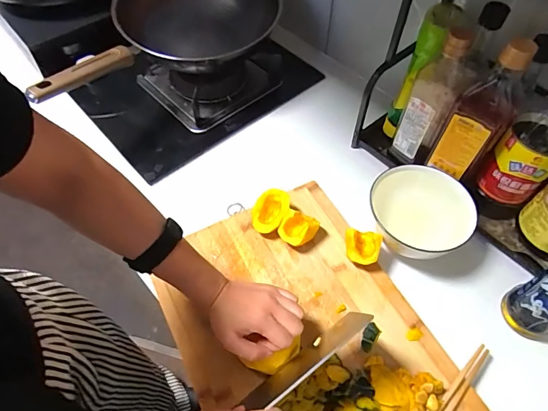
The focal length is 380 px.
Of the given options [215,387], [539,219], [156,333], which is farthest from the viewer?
[156,333]

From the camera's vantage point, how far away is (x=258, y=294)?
438mm

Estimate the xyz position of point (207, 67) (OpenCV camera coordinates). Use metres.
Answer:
(-0.121, -0.252, 0.698)

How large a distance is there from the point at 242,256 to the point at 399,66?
469 mm

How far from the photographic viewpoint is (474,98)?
514 millimetres

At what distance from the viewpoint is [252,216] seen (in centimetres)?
58.7

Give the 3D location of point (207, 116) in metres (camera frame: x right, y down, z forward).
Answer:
(-0.131, -0.172, 0.744)

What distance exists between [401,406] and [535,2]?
1.806 feet

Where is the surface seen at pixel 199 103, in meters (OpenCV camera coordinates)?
(-0.148, -0.202, 0.755)

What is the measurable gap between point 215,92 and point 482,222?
54.1 centimetres

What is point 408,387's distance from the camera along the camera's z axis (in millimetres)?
462

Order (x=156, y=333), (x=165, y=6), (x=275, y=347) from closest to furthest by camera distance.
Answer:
(x=275, y=347) < (x=165, y=6) < (x=156, y=333)

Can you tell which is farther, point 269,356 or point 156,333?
point 156,333

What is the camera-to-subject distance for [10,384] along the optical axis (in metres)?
0.32

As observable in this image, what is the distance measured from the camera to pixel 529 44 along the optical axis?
0.44 meters

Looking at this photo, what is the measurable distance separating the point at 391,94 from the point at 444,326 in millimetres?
458

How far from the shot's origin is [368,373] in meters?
0.47

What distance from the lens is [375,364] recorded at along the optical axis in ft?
1.57

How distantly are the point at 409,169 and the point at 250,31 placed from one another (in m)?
0.44

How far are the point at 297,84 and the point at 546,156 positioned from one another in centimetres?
48.0

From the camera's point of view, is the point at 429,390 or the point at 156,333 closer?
the point at 429,390

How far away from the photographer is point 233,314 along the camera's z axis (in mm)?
414

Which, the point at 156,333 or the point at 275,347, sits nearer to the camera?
the point at 275,347
